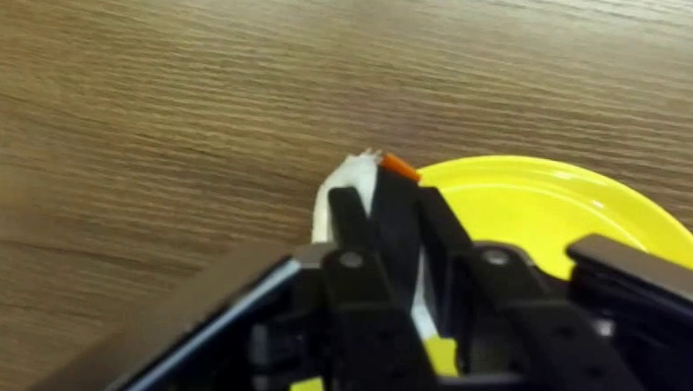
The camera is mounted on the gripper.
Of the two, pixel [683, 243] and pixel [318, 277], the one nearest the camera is pixel [318, 277].
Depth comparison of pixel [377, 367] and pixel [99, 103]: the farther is pixel [99, 103].
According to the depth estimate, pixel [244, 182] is 28 centimeters from the camera.
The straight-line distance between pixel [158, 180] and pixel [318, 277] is 17 centimeters.
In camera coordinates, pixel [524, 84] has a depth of 27 centimeters.
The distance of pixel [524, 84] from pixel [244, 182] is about 12 centimeters.
